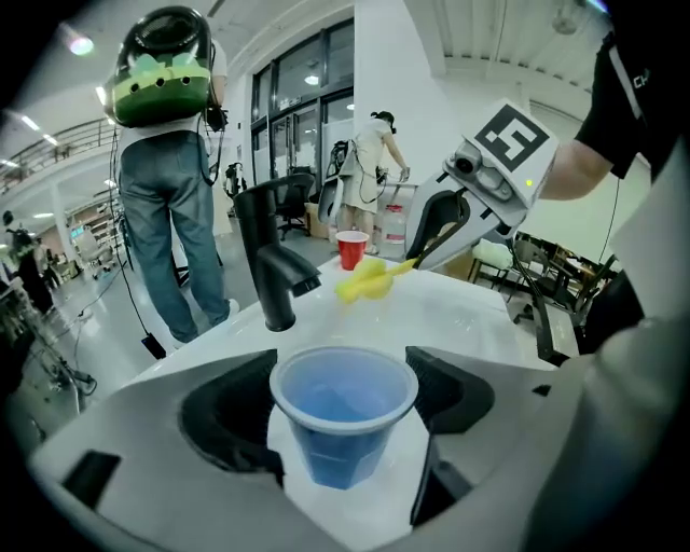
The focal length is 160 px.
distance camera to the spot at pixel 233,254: 177 centimetres
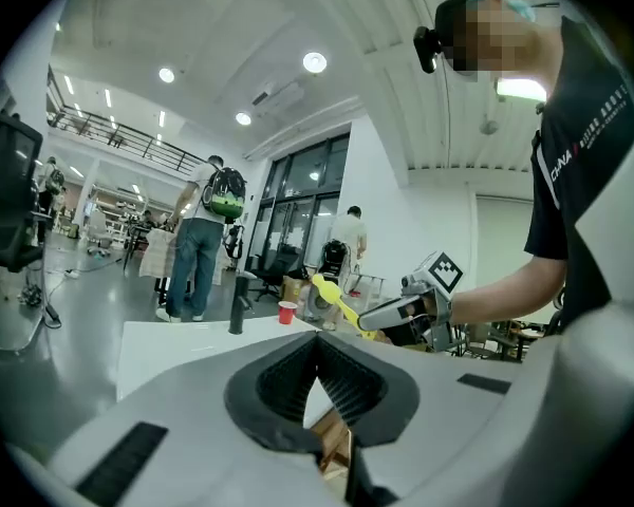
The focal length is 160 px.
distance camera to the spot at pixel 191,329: 35 centimetres
